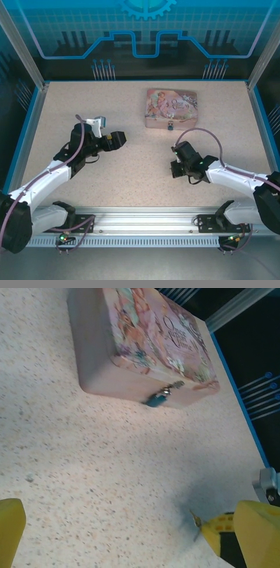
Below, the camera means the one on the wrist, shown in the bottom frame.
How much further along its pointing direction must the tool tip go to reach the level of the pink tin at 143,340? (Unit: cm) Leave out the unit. 25.0
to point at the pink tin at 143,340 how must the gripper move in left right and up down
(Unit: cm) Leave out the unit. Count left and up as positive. (-1.8, 3.9)
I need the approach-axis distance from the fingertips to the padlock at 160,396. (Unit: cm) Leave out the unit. 27.1
